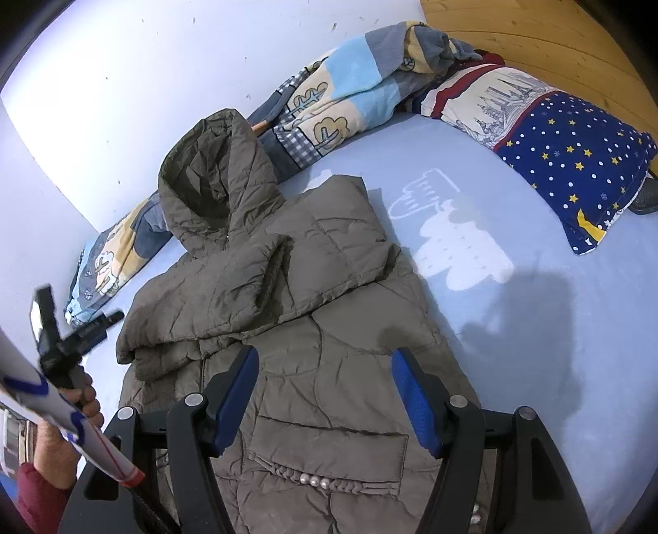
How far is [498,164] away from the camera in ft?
1.04

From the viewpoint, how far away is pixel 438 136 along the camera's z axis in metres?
0.43

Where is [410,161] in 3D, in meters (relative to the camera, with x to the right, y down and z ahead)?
(0.156, -0.222, 0.403)

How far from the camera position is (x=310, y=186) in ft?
1.62

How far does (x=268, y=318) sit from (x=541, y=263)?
31.7cm

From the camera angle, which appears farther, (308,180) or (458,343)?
(308,180)

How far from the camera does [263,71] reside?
0.68 metres

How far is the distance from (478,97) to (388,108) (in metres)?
0.22

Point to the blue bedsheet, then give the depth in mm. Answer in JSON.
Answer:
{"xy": [535, 329], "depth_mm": 177}

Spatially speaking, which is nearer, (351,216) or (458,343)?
(458,343)

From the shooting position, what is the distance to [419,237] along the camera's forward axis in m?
0.30

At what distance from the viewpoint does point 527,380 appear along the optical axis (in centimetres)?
15.7

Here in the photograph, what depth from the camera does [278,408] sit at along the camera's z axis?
0.21 meters

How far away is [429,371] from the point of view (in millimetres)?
176

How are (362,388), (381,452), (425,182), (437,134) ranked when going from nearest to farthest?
(381,452)
(362,388)
(425,182)
(437,134)

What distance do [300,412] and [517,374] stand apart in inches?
7.78

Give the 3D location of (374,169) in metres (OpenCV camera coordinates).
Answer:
(0.091, -0.211, 0.430)

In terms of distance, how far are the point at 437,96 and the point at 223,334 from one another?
661 mm
